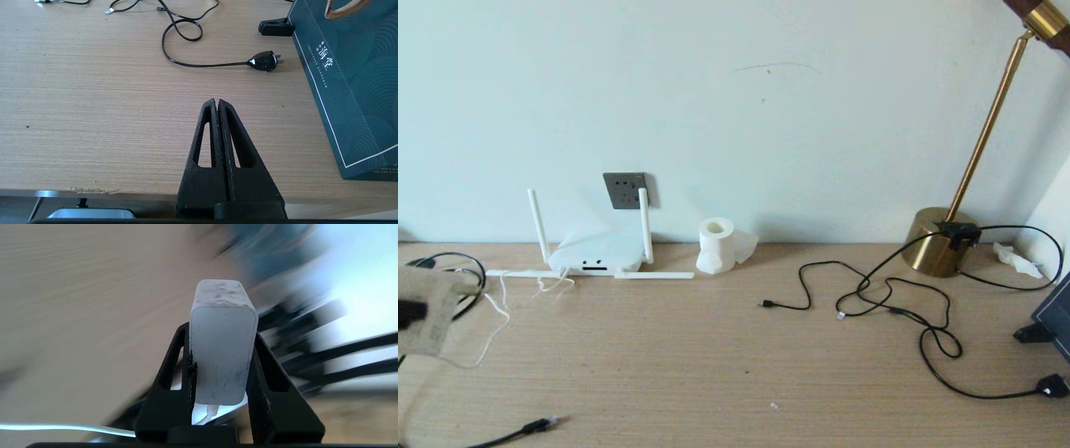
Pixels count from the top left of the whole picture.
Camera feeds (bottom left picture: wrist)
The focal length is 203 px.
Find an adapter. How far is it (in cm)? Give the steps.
Pixel: (222, 348)
Edges: (189, 347), (253, 349)
Size in the image = √((253 − 189)² + (349 − 347)²) = 64 px
Actual size ≈ 2.9 cm
Distance = focal length × actual size / size in the image = 203 × 2.9 / 64 = 9.2 cm
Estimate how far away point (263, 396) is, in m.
0.078
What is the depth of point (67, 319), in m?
0.340
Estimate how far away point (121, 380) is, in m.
0.391
